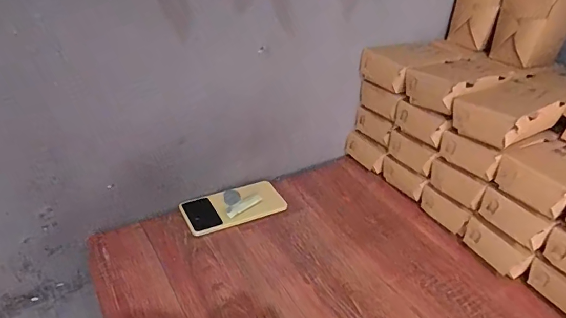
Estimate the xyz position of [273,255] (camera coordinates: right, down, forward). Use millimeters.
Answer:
(-15, 138, 567)

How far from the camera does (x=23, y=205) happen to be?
49.8 cm

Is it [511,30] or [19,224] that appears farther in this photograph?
[511,30]

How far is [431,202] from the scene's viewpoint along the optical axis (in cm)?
66.5

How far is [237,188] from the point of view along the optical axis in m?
0.677

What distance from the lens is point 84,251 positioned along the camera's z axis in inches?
22.82

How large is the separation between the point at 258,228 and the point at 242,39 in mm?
276

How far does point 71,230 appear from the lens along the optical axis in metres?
0.552

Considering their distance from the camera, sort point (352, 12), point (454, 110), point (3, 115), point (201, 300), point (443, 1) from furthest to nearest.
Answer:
point (443, 1) → point (352, 12) → point (454, 110) → point (201, 300) → point (3, 115)

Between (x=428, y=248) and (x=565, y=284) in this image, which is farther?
(x=428, y=248)

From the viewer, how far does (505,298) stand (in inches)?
21.64

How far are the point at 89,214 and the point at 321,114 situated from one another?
429mm

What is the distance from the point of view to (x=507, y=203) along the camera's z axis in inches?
22.02

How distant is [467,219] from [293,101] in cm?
33.5

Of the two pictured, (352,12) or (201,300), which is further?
(352,12)

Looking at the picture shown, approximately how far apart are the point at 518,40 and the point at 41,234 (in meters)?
0.786

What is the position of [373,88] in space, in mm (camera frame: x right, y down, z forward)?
(155, -121, 714)

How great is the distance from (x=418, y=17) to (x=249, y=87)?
33.5 centimetres

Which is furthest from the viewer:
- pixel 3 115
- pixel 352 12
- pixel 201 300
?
pixel 352 12

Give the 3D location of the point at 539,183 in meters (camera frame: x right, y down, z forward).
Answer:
(0.317, 0.031, 0.519)

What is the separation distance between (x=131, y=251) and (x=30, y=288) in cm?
16.5

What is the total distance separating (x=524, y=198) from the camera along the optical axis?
0.536 meters

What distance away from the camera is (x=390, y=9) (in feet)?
2.281
